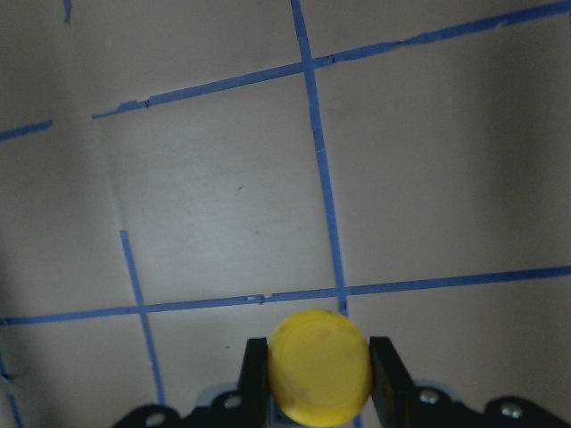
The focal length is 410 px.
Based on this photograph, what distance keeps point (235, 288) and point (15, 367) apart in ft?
1.177

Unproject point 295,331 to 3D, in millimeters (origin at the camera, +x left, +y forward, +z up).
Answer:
(-3, 144, -41)

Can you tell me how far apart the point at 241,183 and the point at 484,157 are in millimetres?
245

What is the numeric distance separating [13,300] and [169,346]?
22.6 cm

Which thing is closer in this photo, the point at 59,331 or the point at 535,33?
the point at 535,33

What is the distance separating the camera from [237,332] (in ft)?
1.616

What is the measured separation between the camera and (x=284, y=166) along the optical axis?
438 millimetres

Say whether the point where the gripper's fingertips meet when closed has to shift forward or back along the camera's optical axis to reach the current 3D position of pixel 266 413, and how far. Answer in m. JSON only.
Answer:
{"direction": "back", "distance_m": 0.028}

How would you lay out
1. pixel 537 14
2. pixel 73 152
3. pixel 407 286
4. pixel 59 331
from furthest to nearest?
pixel 59 331 → pixel 73 152 → pixel 407 286 → pixel 537 14

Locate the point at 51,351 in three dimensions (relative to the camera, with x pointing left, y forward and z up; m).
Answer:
(0.318, 0.557, -0.186)

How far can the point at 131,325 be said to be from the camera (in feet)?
1.709

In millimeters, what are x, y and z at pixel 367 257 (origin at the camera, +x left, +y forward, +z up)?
(-85, 441, -46)

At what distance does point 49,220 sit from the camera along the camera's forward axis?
1.682 ft

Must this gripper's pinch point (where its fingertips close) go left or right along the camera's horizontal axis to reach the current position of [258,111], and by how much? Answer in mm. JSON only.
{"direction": "left", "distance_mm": 42}

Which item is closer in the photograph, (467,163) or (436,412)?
(436,412)

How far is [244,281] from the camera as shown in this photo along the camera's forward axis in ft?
1.563

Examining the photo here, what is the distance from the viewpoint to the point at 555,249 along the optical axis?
0.403 m

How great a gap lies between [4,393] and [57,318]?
0.166 m

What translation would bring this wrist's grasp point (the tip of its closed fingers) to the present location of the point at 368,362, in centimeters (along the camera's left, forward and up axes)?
(-1.6, -1.8, 0.7)

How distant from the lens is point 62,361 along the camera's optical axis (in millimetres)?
556

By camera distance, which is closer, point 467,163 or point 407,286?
point 467,163

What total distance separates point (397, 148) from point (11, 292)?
1.721 ft

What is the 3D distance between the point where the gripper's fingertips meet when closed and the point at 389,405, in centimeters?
4.0

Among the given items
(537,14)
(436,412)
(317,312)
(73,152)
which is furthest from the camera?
(73,152)

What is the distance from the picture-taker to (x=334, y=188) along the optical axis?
0.433m

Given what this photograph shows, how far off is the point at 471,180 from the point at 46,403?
622mm

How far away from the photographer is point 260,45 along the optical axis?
1.365 ft
